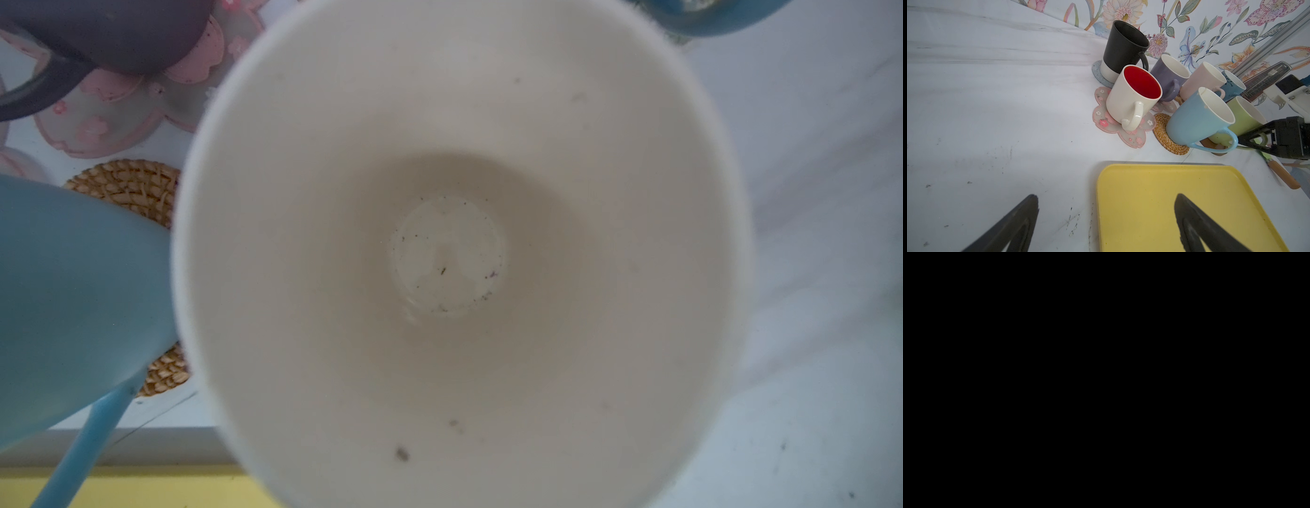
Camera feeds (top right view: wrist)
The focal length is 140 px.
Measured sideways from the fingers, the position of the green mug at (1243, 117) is 305 millimetres to the right.
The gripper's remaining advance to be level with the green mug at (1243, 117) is 217 millimetres.
